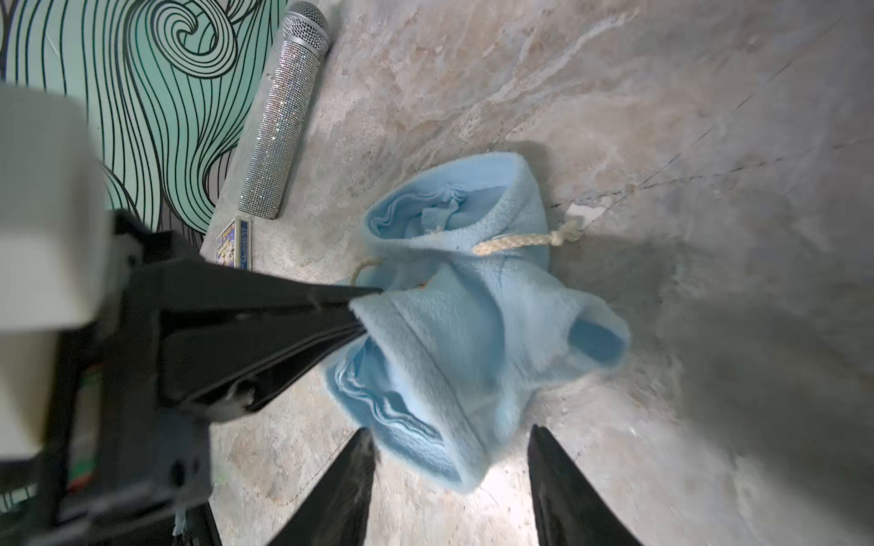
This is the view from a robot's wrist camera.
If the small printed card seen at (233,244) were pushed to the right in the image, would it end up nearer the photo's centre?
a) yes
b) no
a) yes
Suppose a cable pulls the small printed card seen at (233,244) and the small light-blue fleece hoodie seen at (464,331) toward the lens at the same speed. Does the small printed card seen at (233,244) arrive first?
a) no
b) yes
a) no
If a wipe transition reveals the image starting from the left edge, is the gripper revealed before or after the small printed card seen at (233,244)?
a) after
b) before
a) after
